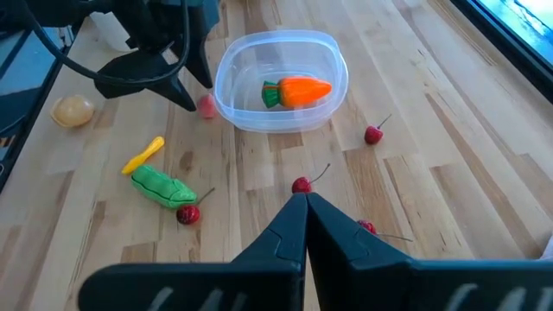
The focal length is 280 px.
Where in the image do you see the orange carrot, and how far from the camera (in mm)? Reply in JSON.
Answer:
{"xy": [298, 90], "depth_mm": 378}

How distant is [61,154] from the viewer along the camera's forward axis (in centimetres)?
40.4

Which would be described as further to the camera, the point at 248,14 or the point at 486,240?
the point at 248,14

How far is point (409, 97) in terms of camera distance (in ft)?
1.294

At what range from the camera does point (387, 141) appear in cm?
35.6

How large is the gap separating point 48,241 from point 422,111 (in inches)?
19.39

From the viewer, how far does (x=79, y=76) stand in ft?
1.692

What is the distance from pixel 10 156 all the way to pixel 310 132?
0.440 meters

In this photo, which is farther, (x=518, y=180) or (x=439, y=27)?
(x=439, y=27)

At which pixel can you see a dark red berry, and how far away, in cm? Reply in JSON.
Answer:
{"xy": [187, 214], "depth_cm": 31.2}

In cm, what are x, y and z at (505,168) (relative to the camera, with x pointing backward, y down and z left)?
(-31.8, 1.3, -25.7)

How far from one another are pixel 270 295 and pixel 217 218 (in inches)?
11.71

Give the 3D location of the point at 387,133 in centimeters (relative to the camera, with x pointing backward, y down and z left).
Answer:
(-36.3, -3.1, -13.9)

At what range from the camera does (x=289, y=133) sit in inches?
14.88

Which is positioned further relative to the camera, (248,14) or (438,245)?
(248,14)

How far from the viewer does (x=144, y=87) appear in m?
0.274

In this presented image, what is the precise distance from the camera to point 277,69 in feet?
1.466

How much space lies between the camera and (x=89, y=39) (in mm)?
595

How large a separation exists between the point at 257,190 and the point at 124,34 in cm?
42.0
